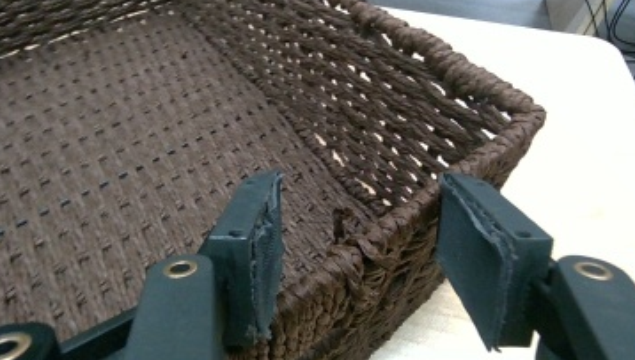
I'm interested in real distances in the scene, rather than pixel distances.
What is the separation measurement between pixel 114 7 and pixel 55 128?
0.465 feet

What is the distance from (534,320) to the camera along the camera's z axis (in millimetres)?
70

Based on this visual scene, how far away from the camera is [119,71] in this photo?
1.043ft

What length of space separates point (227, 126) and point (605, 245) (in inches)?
10.13

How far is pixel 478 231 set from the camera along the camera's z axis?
8.0cm

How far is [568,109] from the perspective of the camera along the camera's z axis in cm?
31.0

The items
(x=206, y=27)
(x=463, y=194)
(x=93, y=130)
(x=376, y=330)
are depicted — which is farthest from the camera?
(x=206, y=27)

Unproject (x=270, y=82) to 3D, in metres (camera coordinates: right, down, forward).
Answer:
(-0.035, -0.074, 0.293)

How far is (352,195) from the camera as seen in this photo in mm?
244

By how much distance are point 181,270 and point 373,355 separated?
151 mm

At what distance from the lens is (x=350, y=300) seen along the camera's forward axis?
0.10m

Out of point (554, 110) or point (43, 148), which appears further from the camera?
point (554, 110)

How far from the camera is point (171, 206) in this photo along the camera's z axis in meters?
0.24

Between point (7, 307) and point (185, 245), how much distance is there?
0.295 ft

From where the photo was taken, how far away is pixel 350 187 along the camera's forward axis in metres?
0.25

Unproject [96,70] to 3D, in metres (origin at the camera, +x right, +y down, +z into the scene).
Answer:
(-0.181, -0.090, 0.318)

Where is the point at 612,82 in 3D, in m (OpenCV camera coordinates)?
(0.264, -0.087, 0.334)

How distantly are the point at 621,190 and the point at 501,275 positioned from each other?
25.2cm

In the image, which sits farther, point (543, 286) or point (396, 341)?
point (396, 341)

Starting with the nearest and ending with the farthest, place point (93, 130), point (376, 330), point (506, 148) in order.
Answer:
1. point (506, 148)
2. point (376, 330)
3. point (93, 130)

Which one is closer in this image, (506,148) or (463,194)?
(463,194)

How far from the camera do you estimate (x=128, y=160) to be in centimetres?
26.0

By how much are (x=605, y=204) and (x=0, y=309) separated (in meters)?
0.36
